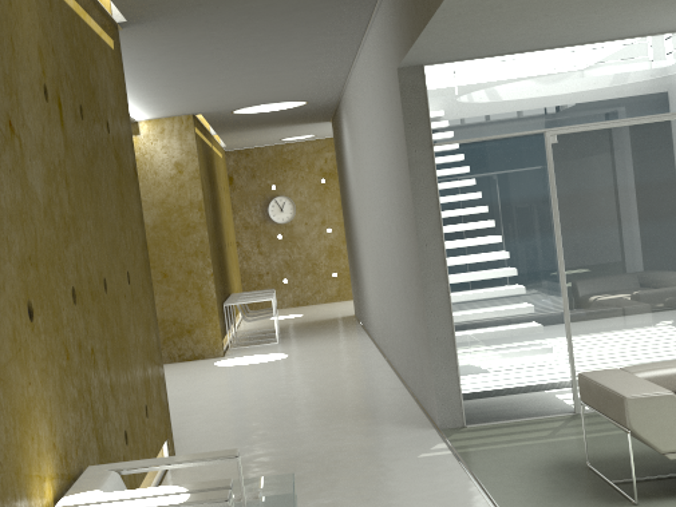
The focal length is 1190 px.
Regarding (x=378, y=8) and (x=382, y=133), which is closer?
(x=378, y=8)

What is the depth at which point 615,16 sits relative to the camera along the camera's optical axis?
772 centimetres

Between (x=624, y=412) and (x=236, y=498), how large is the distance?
6.72ft

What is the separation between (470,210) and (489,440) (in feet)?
5.66

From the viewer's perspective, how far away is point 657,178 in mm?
8913

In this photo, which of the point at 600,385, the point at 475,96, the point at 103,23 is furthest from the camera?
the point at 475,96

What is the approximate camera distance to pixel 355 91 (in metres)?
13.5

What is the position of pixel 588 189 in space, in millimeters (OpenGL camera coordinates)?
(1822, 463, -8889)

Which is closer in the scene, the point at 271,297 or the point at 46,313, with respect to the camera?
the point at 46,313

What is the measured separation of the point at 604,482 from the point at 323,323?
42.1ft

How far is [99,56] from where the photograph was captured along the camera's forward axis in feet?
25.6

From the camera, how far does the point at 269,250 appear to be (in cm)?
2391

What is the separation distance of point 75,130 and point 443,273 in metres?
3.39

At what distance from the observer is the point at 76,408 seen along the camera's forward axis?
5.48m

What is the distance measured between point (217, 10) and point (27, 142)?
12.8ft

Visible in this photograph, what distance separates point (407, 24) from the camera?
311 inches

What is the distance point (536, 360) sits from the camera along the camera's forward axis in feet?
29.4

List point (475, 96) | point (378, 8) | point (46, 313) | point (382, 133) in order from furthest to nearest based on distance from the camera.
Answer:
point (382, 133), point (378, 8), point (475, 96), point (46, 313)

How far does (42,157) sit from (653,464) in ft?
13.0

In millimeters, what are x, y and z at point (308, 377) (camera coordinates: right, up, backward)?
(-320, -1347, -12792)

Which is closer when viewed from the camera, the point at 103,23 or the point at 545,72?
the point at 103,23

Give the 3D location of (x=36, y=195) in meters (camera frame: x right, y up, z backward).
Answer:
(-1.34, 0.26, -5.22)

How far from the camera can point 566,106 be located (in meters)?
8.91
